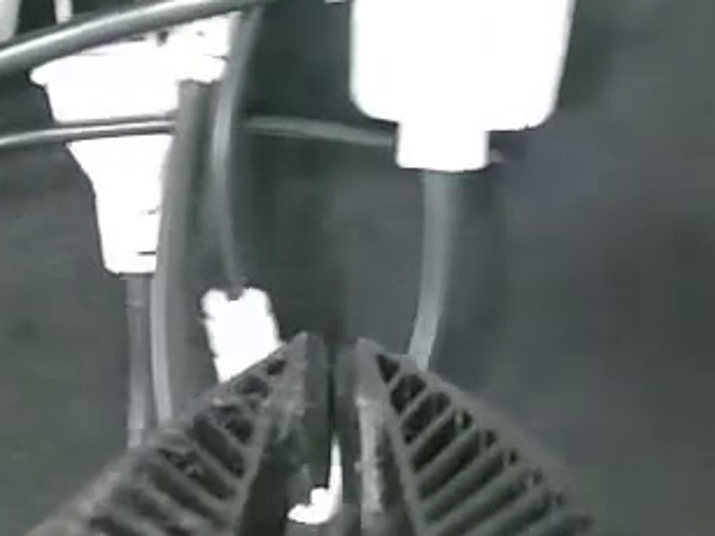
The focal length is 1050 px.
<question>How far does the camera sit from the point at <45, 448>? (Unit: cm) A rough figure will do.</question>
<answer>19 centimeters</answer>
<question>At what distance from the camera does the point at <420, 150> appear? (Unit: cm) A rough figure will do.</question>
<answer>16 centimeters</answer>
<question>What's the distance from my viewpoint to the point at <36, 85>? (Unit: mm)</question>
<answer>175 millimeters</answer>
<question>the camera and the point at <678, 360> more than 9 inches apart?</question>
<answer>no</answer>
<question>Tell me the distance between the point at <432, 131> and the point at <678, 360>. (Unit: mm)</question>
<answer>66 millimeters</answer>
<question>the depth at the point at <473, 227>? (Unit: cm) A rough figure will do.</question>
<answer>18 centimeters</answer>
